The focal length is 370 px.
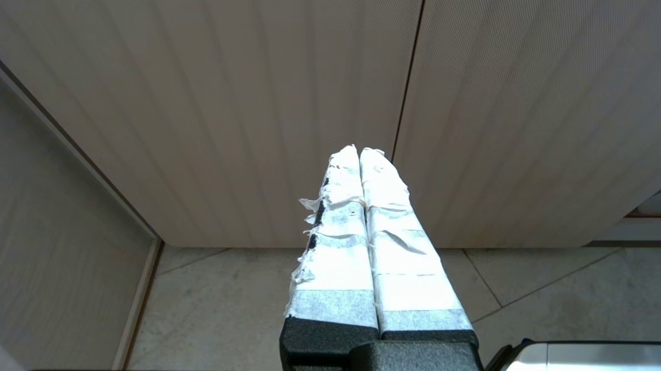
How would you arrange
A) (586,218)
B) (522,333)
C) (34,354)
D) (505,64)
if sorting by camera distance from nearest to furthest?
(505,64) < (34,354) < (586,218) < (522,333)

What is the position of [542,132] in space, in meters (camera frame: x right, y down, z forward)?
(0.260, -0.065, 0.448)

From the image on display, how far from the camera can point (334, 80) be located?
1.250ft

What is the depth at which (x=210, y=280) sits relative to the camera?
761mm

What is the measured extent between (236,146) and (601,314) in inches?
29.72

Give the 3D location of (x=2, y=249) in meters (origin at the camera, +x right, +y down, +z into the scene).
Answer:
(-0.386, 0.076, 0.427)

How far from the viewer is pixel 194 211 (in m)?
0.622

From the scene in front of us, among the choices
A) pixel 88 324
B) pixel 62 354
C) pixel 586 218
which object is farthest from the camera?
pixel 586 218

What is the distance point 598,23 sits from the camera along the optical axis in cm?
32.6

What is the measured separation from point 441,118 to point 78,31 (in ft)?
1.250

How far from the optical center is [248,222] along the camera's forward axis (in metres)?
0.658

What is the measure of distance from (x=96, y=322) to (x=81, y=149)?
290 millimetres

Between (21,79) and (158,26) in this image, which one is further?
(21,79)

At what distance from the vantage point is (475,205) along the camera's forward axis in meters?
0.599

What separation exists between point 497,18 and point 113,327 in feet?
2.405

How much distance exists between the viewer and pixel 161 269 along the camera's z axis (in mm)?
775

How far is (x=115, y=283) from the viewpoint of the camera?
2.116 ft

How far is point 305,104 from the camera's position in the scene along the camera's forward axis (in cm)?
41.1

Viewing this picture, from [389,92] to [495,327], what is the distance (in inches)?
21.41

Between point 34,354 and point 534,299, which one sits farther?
point 534,299

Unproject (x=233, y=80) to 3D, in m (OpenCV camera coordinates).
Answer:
(-0.101, -0.110, 0.382)

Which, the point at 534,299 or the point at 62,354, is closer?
the point at 62,354

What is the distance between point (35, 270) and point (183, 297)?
0.303 m
